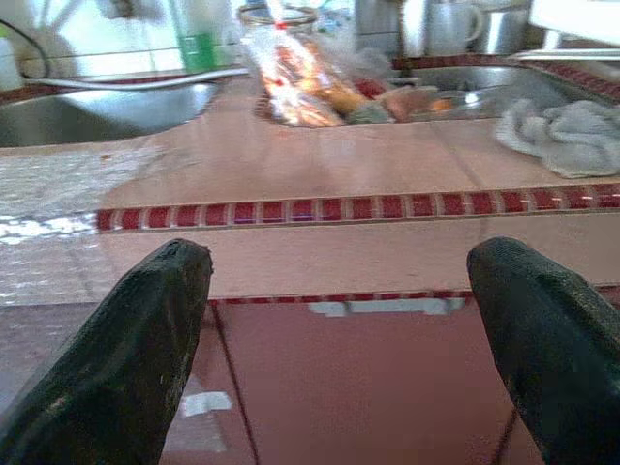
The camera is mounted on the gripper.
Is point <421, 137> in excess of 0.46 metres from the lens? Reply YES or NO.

NO.

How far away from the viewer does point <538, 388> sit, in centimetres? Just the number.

7.2

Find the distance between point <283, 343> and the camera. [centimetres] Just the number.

40.4

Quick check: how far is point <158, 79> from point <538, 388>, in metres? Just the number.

0.754

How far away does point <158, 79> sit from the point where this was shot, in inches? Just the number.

27.2

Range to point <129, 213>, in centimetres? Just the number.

26.5

